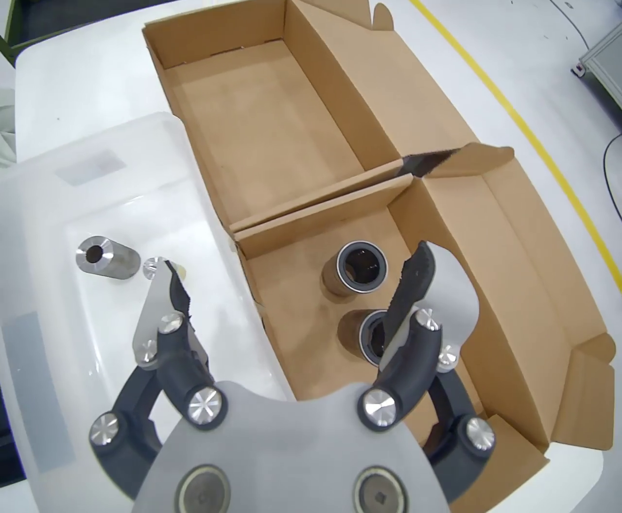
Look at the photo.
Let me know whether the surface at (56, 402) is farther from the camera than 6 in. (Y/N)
Y
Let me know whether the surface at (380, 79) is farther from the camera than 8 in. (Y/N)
Y
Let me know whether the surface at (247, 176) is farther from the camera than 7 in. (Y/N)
Y
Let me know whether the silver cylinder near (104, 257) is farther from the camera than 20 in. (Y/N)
N
